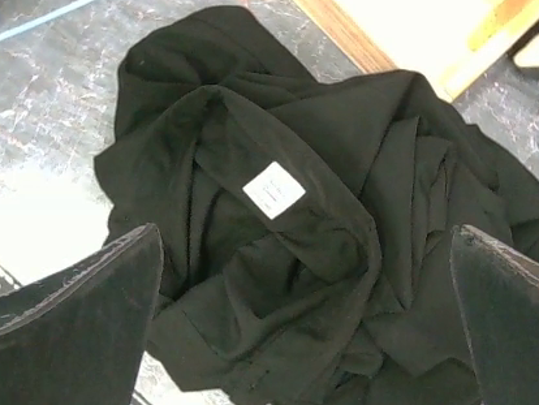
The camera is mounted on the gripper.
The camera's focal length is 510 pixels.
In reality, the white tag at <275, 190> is 3 centimetres wide.
